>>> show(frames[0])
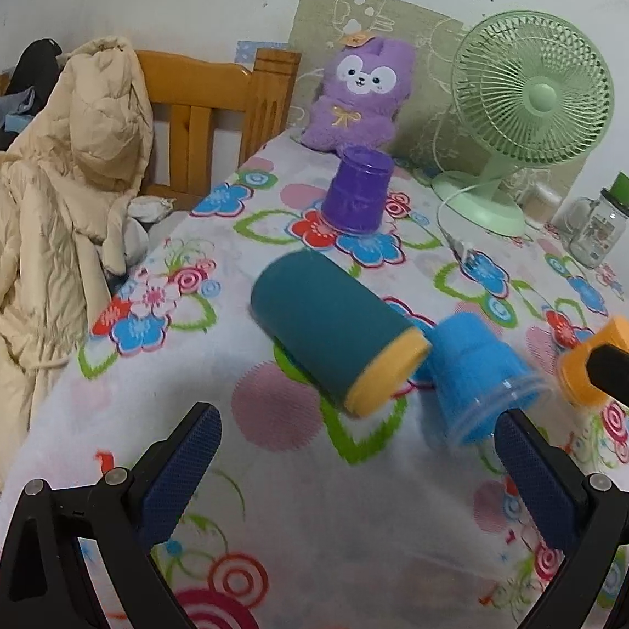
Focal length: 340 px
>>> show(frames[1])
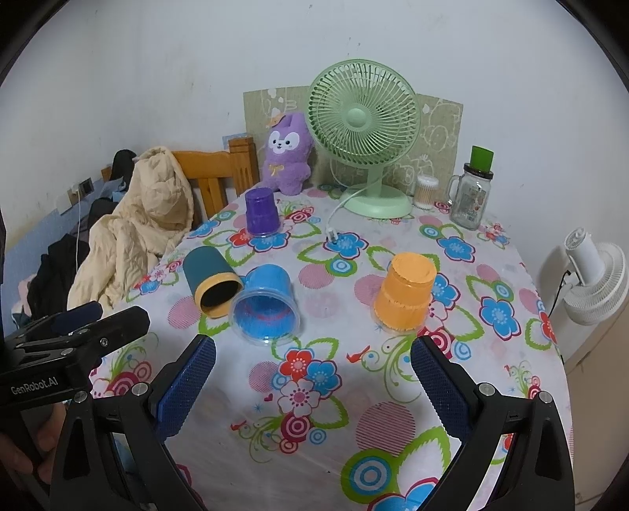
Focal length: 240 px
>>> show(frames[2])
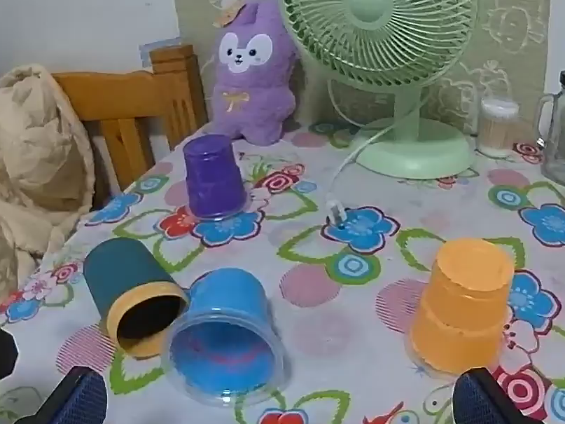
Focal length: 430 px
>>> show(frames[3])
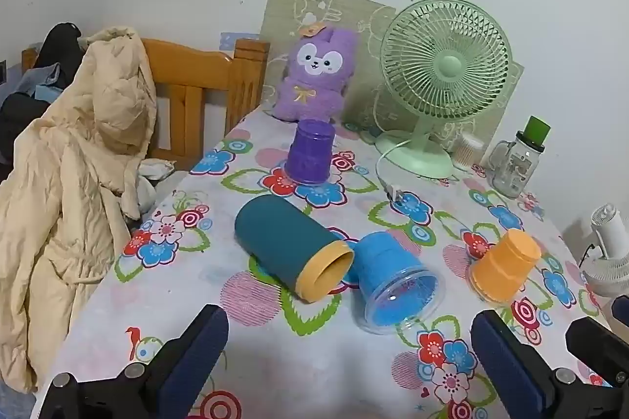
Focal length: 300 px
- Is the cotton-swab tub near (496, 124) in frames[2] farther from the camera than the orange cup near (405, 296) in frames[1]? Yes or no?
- yes
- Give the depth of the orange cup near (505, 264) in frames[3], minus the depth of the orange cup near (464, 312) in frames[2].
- 63 millimetres
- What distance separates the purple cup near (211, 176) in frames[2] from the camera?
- approx. 440 millimetres
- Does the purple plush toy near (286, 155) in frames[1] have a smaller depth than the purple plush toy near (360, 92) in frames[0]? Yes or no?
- no
